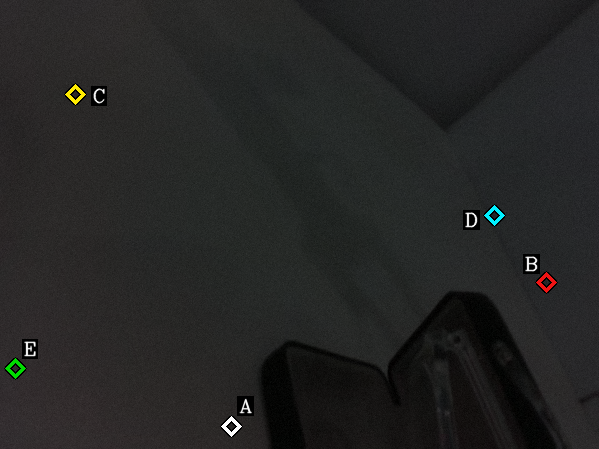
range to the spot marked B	543 mm
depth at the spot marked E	168 mm
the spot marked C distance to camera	270 mm
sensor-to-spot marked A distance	211 mm
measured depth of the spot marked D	618 mm
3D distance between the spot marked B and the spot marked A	419 mm
